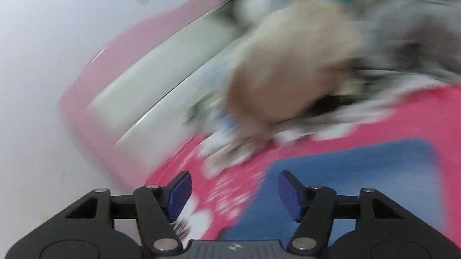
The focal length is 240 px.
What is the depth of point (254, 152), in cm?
55.2
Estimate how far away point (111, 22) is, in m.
0.923
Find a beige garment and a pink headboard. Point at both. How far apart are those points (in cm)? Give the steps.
Beige garment: pixel (293, 61), depth: about 38.3 cm
Pink headboard: pixel (129, 47), depth: about 92.9 cm
Gap in the image plane: about 60.3 cm
Depth gap = 92.9 - 38.3 = 54.6 cm
Distance = sqrt(gap in the image plane^2 + depth gap^2) = sqrt(60.3^2 + 54.6^2) = 81.3 cm
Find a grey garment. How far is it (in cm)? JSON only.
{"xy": [421, 42], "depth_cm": 30.6}
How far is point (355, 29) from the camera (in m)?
0.394
